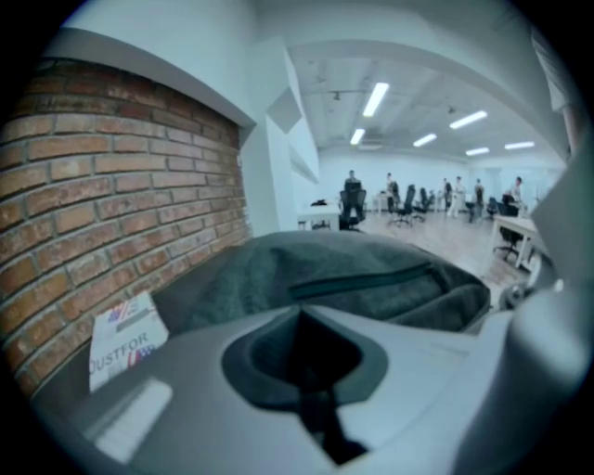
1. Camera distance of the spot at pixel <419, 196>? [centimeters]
Estimated at 396.2 centimeters.
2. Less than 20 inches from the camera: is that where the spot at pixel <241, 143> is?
no
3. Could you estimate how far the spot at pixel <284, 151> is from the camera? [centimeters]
91.6 centimeters, roughly.
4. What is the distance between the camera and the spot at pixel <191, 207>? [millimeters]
Maybe 447 millimeters.
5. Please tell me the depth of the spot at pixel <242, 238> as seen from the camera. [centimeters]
Estimated at 76.6 centimeters.
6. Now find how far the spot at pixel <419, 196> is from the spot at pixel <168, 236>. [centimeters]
The distance is about 625.5 centimeters.
